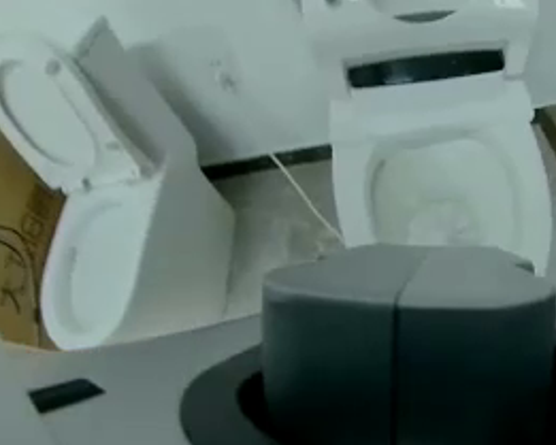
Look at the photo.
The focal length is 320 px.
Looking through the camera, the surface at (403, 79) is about 51.3 centimeters away.
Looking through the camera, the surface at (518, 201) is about 48.0 centimeters away.
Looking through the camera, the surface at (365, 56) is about 50.4 centimeters away.
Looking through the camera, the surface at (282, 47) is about 75.6 centimeters away.
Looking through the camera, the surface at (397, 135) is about 57.5 centimeters away.
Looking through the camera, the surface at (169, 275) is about 84.4 centimeters away.
